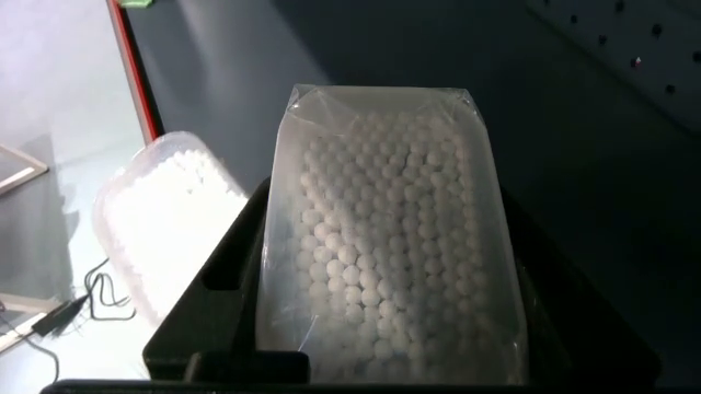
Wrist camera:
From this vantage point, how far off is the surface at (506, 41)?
Approximately 10.5 inches.
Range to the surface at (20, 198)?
Approximately 56.1 inches.
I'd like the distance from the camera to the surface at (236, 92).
Approximately 11.7 inches.
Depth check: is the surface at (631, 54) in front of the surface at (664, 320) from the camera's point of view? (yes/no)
No.
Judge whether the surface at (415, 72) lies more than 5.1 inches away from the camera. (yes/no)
Yes.
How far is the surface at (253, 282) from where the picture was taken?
Approximately 3.3 inches.
